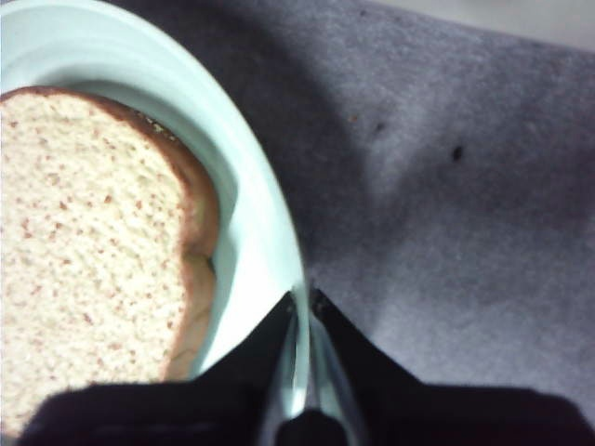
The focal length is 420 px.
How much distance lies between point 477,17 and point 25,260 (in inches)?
7.10

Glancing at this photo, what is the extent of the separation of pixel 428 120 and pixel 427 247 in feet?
0.128

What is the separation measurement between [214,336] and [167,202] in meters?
0.058

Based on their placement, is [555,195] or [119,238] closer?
[555,195]

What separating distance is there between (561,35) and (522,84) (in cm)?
1.4

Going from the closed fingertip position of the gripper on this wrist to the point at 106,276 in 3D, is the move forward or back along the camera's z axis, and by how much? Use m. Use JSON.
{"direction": "forward", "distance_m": 0.020}

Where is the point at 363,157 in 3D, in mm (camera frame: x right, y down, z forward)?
(19, -20, 133)

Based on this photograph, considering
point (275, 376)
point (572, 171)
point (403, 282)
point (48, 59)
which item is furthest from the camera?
point (48, 59)

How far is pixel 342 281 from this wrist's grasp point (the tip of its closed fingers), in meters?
0.017

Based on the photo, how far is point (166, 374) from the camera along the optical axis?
152 millimetres

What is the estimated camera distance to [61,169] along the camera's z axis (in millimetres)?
153

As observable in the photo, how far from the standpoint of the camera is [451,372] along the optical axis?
0.448ft

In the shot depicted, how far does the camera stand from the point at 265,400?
0.072 m

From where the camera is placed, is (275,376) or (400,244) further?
(400,244)

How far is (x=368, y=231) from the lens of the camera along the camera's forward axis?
0.449 ft

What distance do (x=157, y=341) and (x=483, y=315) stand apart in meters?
0.110

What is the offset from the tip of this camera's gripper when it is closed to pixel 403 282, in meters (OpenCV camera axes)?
(0.032, -0.006, 0.002)

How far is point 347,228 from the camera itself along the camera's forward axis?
0.139m

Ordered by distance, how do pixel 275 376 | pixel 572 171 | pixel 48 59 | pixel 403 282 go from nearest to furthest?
1. pixel 275 376
2. pixel 572 171
3. pixel 403 282
4. pixel 48 59

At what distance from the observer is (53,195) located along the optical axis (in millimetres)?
157

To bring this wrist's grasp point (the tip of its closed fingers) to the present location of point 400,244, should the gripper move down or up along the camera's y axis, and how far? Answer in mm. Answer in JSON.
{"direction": "up", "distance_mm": 18}

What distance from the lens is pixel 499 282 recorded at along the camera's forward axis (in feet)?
0.415

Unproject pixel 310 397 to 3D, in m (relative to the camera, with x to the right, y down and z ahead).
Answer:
(0.002, 0.059, 0.142)

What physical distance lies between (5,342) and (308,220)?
0.463ft

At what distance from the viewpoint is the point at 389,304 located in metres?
0.139

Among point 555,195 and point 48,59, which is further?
point 48,59

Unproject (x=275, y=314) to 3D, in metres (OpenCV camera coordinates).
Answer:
(-0.008, 0.025, 0.111)
